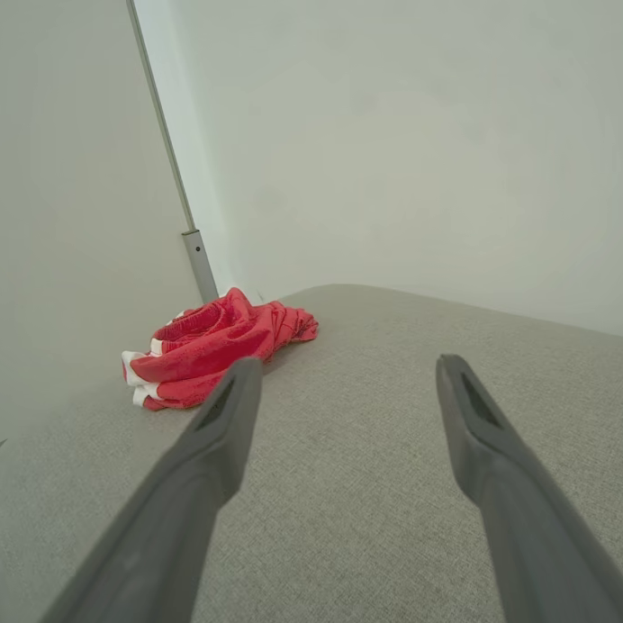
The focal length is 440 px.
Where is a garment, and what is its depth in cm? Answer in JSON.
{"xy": [194, 354], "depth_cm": 38.0}
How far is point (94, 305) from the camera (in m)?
1.014
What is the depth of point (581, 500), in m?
0.237
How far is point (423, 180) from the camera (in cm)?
68.2
